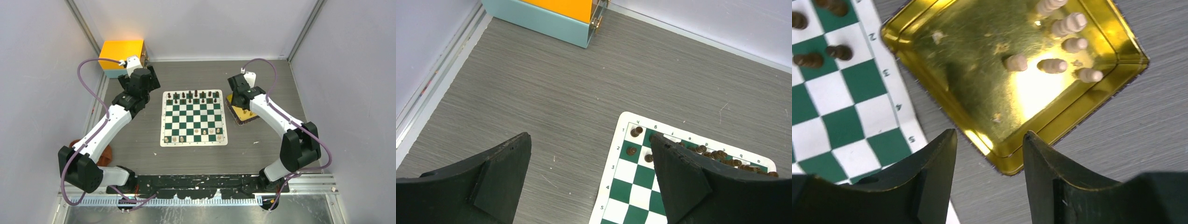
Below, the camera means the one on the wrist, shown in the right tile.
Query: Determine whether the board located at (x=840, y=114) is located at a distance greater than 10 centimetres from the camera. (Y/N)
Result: Y
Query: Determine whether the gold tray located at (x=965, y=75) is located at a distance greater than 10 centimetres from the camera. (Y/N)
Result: Y
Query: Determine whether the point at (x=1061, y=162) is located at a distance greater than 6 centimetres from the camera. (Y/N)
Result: Y
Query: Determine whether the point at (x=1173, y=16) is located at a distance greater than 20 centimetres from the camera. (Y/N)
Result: Y
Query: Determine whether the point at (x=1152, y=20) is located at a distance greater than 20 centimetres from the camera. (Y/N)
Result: Y
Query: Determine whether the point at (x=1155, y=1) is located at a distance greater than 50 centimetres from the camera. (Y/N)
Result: N
